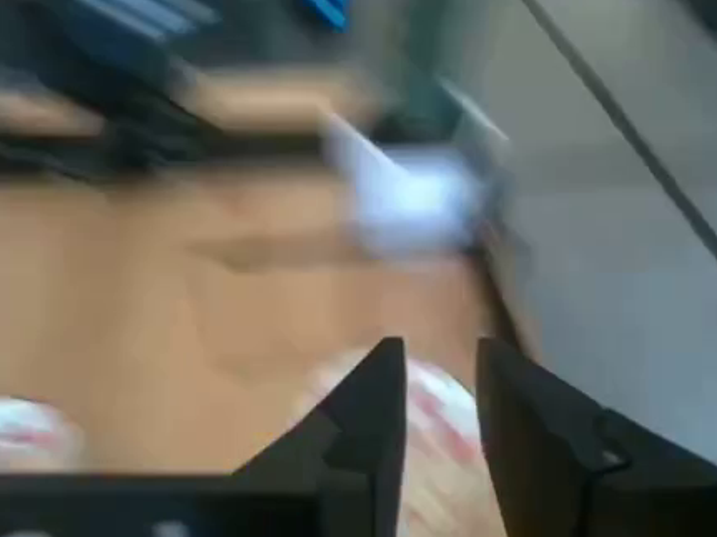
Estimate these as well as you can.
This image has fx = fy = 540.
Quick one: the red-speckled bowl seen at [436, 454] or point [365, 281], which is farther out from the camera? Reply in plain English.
Looks like point [365, 281].

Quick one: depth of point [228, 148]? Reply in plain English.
805 mm or so.

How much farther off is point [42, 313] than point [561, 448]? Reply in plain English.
About 493 mm.

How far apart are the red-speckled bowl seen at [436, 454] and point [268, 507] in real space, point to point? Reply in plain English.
It comes to 392 mm.

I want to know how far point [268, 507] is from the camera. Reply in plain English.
It's about 34 mm away.

